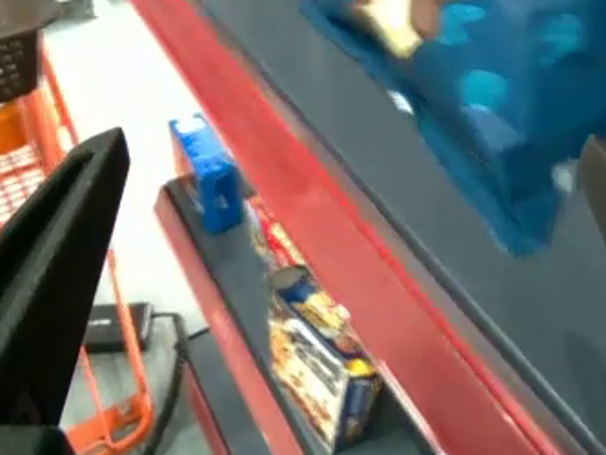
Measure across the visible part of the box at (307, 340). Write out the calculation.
Physical span ≈ 17.1 cm
Endpoints: (273, 274), (358, 435)
Apparent span = √((358 - 273)² + (435 - 274)²) = 182 px
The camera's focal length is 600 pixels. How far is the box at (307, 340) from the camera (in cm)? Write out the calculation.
Distance = focal length · physical span / apparent span = 600 · 17.1 / 182 = 56.4 cm
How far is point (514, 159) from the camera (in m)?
0.254
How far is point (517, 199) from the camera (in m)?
0.258
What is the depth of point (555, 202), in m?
0.260
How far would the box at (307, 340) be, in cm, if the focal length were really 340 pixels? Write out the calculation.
Distance = focal length · physical span / apparent span = 340 · 17.1 / 182 = 31.9 cm
